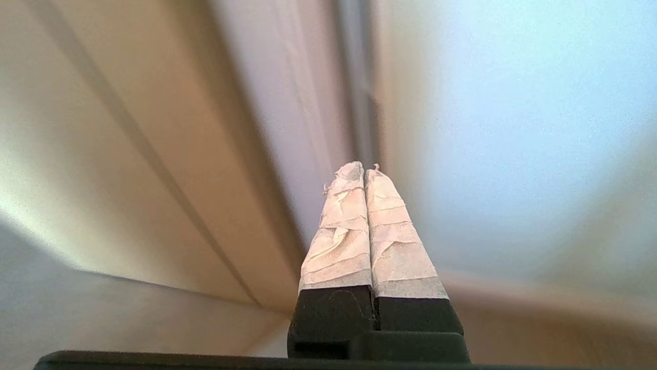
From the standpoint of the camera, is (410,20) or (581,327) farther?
(581,327)

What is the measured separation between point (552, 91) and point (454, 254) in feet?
1.44

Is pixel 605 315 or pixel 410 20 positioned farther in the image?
pixel 605 315

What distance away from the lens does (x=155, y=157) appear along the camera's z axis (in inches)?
20.82

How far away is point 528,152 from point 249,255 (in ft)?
1.75

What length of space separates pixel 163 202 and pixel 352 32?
44.9cm

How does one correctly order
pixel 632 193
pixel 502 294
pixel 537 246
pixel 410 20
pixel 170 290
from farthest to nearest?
pixel 170 290
pixel 502 294
pixel 537 246
pixel 632 193
pixel 410 20

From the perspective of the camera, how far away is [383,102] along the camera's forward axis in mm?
514

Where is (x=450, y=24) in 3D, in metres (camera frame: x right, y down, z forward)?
(0.148, -0.200, 0.408)

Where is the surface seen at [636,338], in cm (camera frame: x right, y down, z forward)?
(66.6, 32.8, 71.9)

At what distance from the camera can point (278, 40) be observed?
1.410 feet

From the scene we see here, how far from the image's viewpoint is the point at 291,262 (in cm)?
66.9

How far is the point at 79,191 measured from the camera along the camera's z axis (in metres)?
0.68

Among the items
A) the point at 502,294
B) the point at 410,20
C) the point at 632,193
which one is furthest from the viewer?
the point at 502,294

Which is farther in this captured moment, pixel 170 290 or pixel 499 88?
pixel 170 290

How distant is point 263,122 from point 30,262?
116.1cm

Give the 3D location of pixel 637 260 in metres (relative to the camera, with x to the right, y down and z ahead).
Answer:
(0.596, 0.142, 0.640)

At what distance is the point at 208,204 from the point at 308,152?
0.19 metres

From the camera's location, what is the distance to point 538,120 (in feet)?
1.55

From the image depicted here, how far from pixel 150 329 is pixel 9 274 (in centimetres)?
64.5

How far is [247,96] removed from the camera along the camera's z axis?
501 mm

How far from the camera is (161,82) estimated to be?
1.359 ft

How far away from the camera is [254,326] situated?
0.86 metres
